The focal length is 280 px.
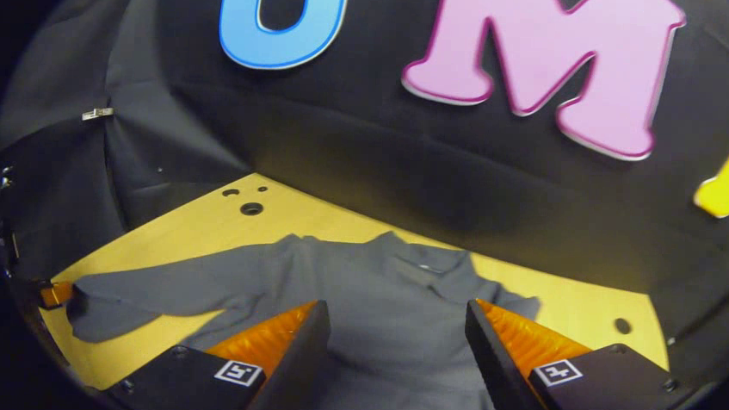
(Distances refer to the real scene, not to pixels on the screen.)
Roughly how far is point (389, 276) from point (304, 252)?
15.6 cm

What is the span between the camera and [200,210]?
572mm

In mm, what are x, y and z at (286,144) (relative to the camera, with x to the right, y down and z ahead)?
(-175, -148, 580)

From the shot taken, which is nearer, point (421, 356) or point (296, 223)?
point (421, 356)

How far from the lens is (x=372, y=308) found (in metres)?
0.379

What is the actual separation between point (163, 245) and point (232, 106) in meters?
0.381

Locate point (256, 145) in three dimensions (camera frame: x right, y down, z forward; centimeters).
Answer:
(-26.9, -16.2, 63.4)

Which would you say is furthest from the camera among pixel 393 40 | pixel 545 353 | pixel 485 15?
pixel 393 40

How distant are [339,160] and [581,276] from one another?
0.598 m

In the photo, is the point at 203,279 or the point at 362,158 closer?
the point at 203,279

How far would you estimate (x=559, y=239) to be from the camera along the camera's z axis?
42.5 centimetres

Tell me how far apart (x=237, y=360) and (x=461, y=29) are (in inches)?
17.25

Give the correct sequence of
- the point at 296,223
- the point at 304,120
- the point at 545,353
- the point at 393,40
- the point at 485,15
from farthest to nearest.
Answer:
the point at 296,223, the point at 304,120, the point at 393,40, the point at 485,15, the point at 545,353

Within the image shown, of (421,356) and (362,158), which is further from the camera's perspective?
(362,158)

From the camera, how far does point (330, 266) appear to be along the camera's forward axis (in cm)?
44.7

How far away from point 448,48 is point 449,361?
48.5cm

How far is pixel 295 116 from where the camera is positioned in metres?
0.506

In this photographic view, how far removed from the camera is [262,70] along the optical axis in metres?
0.452

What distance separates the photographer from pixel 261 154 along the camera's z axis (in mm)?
656

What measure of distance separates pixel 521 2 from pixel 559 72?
0.127 metres

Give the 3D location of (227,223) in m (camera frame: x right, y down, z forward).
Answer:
(-0.295, 0.048, 0.544)

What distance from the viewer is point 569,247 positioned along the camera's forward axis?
42.4cm

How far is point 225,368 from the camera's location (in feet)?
0.238
